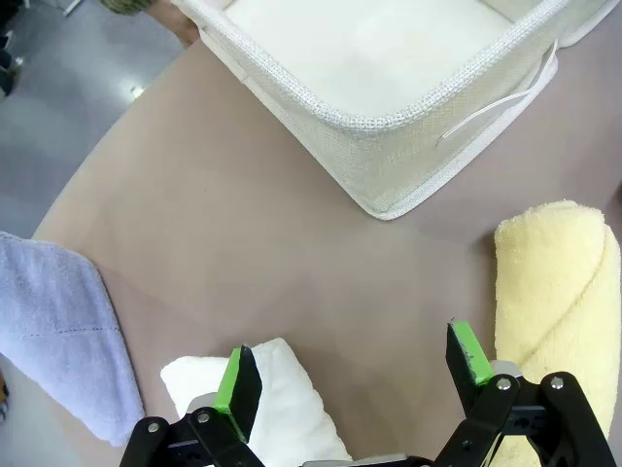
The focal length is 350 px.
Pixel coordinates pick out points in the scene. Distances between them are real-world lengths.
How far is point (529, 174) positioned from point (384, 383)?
187 mm

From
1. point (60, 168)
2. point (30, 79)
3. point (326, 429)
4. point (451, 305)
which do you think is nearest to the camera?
point (326, 429)

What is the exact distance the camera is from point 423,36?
9.81 inches

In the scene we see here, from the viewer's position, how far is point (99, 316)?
0.880 ft

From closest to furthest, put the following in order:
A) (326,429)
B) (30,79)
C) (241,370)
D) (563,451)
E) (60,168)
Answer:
(563,451) → (241,370) → (326,429) → (60,168) → (30,79)

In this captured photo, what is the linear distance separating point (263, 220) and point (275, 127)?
0.248 feet

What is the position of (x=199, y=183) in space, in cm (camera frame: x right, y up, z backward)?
(-9.2, 4.5, -28.6)

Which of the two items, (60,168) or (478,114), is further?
(60,168)

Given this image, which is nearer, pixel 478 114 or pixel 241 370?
pixel 241 370

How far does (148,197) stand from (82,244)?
10.2 cm

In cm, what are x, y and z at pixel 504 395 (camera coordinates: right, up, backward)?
(5.1, -4.2, -7.6)

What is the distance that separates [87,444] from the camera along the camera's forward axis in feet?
0.959

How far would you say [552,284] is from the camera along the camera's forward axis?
0.501ft

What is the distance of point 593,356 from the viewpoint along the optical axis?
0.450 feet

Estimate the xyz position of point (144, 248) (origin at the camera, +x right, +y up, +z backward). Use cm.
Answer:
(-14.8, -1.0, -29.4)

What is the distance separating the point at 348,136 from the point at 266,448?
17.3 centimetres

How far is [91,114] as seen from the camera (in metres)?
1.542

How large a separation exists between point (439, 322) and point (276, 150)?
179 mm

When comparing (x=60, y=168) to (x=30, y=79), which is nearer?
(x=60, y=168)

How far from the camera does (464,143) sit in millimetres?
205

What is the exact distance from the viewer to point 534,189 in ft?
0.727

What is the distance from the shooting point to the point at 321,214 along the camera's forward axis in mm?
258

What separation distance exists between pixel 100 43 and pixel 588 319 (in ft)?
7.837
